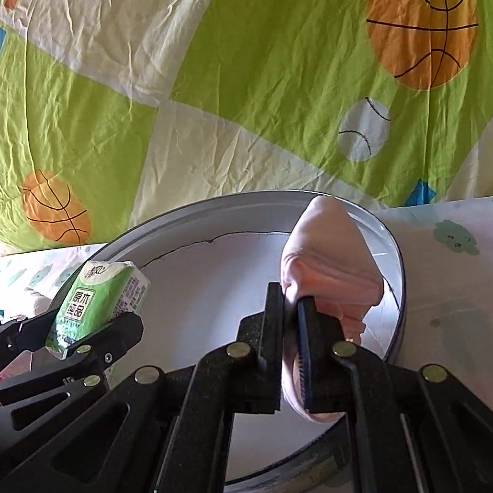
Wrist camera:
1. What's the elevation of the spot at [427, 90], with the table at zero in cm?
13.9 cm
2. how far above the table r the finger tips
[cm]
8.1 cm
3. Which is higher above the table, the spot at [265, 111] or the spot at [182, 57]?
the spot at [182, 57]
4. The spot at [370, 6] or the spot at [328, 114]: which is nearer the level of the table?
the spot at [328, 114]
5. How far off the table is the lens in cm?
17.3 cm
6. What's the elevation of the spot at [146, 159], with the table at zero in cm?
11.0 cm
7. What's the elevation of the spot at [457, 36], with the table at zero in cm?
20.2 cm
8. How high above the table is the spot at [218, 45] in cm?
21.7 cm
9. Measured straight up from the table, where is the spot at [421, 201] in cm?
0.0 cm
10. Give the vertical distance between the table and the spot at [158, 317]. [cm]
0.0 cm
